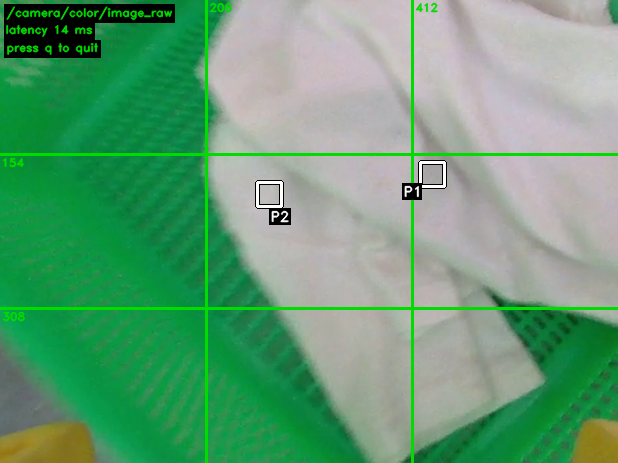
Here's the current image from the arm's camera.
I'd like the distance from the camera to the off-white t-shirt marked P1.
231 mm.
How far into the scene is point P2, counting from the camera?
271 mm.
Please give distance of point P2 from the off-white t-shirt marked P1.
85 mm.
